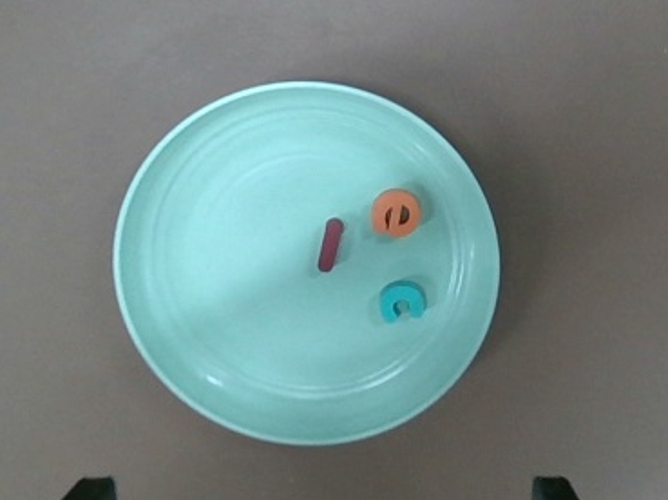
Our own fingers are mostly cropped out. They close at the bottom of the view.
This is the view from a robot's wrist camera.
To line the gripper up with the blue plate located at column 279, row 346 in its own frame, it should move 4.1 cm left and 2.5 cm down.
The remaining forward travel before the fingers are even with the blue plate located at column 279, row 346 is 22.7 cm.
